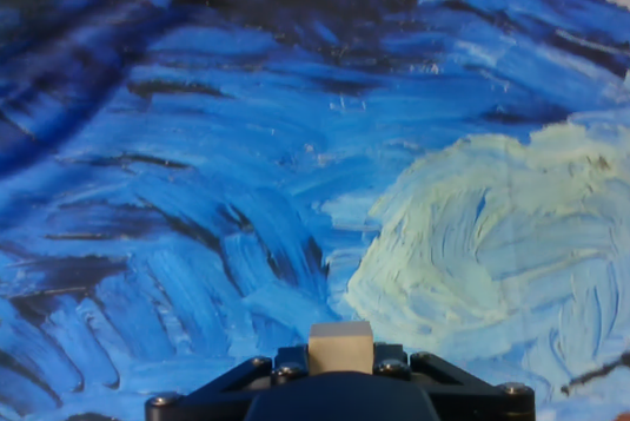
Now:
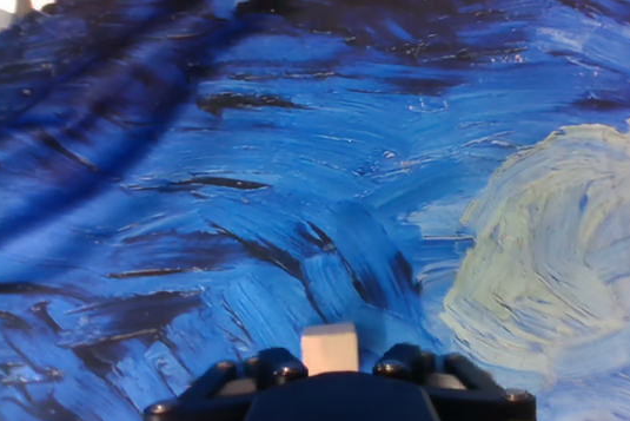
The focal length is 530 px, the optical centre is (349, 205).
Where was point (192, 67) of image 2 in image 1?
[127, 53]
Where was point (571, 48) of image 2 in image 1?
[486, 63]
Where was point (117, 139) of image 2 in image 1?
[56, 113]
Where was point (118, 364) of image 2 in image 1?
[51, 316]
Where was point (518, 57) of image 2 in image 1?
[435, 67]
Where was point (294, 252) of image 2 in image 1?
[215, 230]
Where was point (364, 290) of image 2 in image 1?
[277, 268]
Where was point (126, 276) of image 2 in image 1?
[60, 238]
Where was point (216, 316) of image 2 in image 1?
[140, 281]
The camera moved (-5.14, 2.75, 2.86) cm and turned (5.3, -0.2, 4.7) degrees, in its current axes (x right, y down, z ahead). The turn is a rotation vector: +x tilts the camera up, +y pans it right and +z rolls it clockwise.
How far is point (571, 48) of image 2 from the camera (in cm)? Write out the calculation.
Same point in image 1: (486, 63)
Lens distortion: small
Without the rotation = (486, 63) rotated by (-5.3, 0.2, -4.7) degrees = (475, 104)
Shift in x = 475 - 571 = -96 px
Pixels from centre = 475 - 349 = 126 px
Depth = (focal length * move right - pixels from centre * move ahead) / shift = (530 * (-5.14) - 126 * 2.86) / (-96) = (-2724.2 - 360.36) / (-96) = -3084.56 / (-96) = 32.1 cm
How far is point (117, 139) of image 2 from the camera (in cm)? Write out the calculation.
Same point in image 1: (56, 113)
Lens distortion: small
Without the rotation = (56, 113) rotated by (-5.3, 0.2, -4.7) degrees = (57, 187)
Shift in x = 57 - 117 = -60 px
Pixels from centre = 57 - 349 = -292 px
Depth = (focal length * move right - pixels from centre * move ahead) / shift = (530 * (-5.14) - (-292) * 2.86) / (-60) = (-2724.2 - (-835.12)) / (-60) = -1889.08 / (-60) = 31.5 cm
